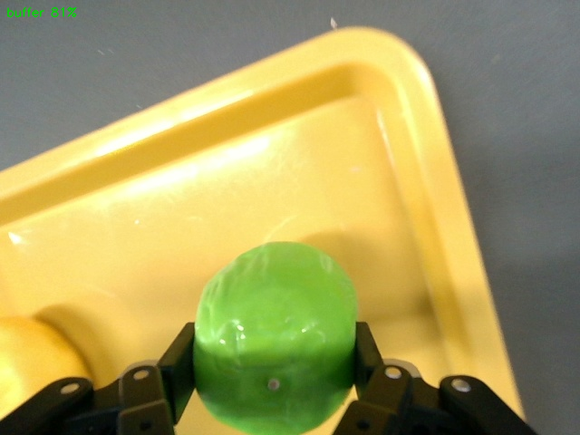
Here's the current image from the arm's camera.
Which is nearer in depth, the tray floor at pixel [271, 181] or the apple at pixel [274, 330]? the apple
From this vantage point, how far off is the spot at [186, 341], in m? 0.14 m or so.
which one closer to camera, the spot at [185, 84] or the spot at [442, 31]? That would be the spot at [442, 31].
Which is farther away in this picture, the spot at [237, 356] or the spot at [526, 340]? Farther: the spot at [526, 340]
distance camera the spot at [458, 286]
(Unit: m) Maybe 0.16 m.
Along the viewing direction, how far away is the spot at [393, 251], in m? It's about 0.19 m away.
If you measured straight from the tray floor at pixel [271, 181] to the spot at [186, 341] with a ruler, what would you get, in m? Just about 0.09 m.
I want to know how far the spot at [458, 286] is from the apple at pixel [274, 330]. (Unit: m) 0.09 m
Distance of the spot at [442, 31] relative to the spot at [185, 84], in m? ~0.14 m
